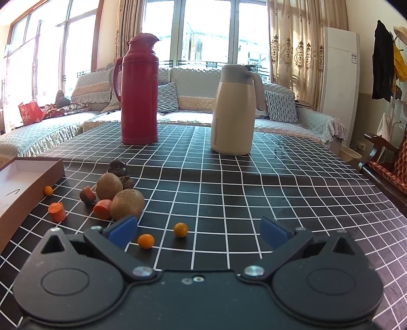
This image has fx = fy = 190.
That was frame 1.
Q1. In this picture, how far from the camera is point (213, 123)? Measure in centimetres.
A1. approx. 55 centimeters

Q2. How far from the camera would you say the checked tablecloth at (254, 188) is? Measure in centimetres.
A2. approx. 41 centimeters

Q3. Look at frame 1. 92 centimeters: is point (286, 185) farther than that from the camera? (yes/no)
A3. no

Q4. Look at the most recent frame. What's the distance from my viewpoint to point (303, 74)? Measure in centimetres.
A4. approx. 204 centimeters

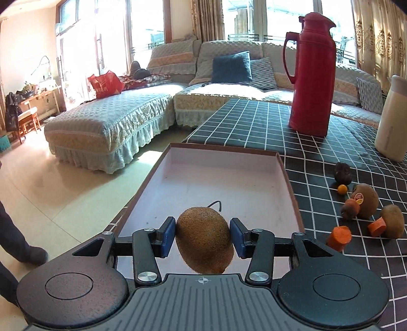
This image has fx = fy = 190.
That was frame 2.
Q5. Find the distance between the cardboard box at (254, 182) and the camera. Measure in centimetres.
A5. approx. 33 centimeters

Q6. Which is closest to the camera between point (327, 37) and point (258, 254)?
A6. point (258, 254)

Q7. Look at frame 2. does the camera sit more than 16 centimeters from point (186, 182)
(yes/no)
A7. yes

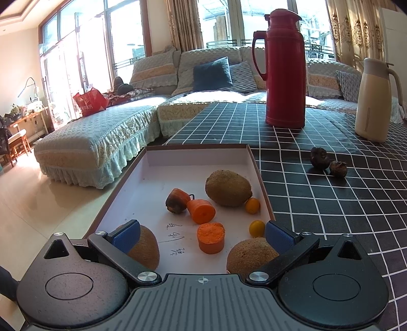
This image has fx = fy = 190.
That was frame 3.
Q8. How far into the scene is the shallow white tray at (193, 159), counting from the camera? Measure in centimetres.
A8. approx. 38 centimeters

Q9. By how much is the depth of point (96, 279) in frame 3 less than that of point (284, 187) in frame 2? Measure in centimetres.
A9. 22 centimeters

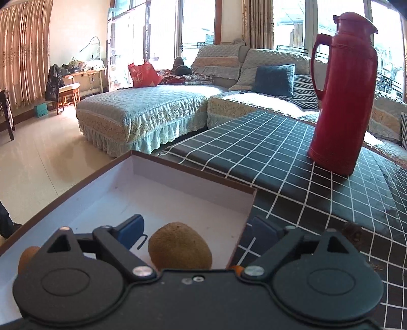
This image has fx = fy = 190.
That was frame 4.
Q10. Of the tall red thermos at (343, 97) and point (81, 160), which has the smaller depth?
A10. the tall red thermos at (343, 97)

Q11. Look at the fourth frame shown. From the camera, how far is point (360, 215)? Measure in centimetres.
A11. approx. 23 centimeters

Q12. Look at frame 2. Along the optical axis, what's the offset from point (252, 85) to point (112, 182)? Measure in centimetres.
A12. approx. -45 centimeters

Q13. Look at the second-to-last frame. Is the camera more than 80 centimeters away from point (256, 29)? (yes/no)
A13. yes

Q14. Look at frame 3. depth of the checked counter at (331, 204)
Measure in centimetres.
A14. approx. 26 centimeters

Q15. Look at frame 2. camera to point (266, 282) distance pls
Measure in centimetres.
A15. approx. 6 centimeters

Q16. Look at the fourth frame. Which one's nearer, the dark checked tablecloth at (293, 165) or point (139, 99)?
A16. the dark checked tablecloth at (293, 165)

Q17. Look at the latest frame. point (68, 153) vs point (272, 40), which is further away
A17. point (272, 40)

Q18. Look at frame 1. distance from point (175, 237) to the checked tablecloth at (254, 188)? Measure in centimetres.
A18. approx. 22 centimeters

